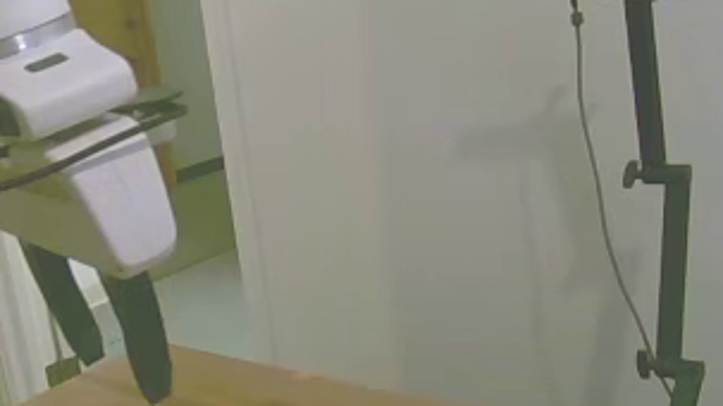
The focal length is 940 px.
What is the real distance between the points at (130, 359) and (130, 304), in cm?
3.9
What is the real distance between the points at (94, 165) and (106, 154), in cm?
0.9
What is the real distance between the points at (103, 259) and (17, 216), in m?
0.10
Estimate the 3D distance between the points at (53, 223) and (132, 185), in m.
0.08
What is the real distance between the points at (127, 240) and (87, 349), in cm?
17.7
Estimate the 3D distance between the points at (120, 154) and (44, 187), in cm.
7.5
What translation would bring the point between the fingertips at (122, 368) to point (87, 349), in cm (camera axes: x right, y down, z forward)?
-2.8, -0.9, 2.7
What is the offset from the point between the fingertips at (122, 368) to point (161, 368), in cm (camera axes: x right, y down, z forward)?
3.0, -0.6, -4.2
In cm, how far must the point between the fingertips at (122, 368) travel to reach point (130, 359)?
5.4
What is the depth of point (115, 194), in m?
0.46
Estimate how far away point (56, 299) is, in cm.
59.7
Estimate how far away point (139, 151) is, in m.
0.47
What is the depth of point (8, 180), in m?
0.55
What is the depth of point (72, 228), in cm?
49.8
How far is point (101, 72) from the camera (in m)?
0.46
